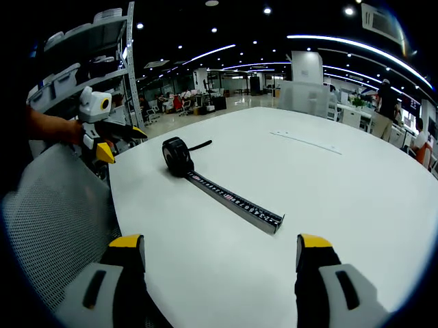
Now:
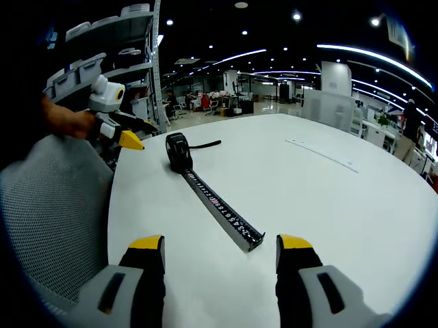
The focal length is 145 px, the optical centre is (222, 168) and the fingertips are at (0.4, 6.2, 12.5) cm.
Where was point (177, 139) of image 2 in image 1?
[177, 144]
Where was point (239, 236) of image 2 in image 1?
[262, 222]
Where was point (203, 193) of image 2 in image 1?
[215, 192]
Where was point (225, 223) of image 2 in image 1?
[246, 215]
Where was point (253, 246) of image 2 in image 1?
[277, 227]
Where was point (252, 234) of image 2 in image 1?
[273, 218]
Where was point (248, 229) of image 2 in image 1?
[268, 215]
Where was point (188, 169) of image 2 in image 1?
[190, 171]
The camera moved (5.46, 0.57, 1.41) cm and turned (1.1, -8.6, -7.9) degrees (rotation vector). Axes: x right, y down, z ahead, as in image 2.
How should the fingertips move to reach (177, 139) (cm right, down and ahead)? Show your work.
Match in image 1: (177, 144)
Lens distortion: small
Corrected for the turn = (177, 144) rotated by (-1.1, 8.6, 7.9) degrees = (203, 143)
Parallax in x = 203 - 177 = 26 px
Pixels from centre = 203 - 222 = -19 px
Depth = (focal length × move right - pixels from centre × move ahead) / parallax = (145 × 5.46 - (-19) × 1.41) / 26 = (791.7 - (-26.79)) / 26 = 818.49 / 26 = 31.5 cm
Right of the camera ≈ -10.2 cm
Down from the camera ≈ -6.6 cm
From the fingertips = (right, down, depth) - fingertips = (-10.2, -6.6, 31.5) - (0.4, 6.2, 12.5) = (-10.6, -12.8, 19.0) cm
Would the fingertips close on that exact spot? no
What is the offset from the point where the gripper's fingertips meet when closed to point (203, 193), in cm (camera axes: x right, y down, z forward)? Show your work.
Match in image 1: (215, 192)
Lens distortion: small
Corrected for the turn = (215, 192) rotated by (-1.1, 8.6, 7.9) degrees = (233, 195)
Parallax in x = 233 - 203 = 30 px
Pixels from centre = 233 - 222 = 11 px
Depth = (focal length × move right - pixels from centre × move ahead) / parallax = (145 × 5.46 - 11 × 1.41) / 30 = (791.7 - 15.51) / 30 = 776.19 / 30 = 25.9 cm
Right of the camera = (x - centre x) × depth / focal length = (203 - 222) × 25.9 / 145 = -3.4 cm
Down from the camera = (y - centre y) × depth / focal length = (193 - 168) × 25.9 / 145 = 4.5 cm
From the fingertips = (right, down, depth) - fingertips = (-3.4, 4.5, 25.9) - (0.4, 6.2, 12.5) = (-3.8, -1.7, 13.4) cm
Would the fingertips close on that exact spot? no
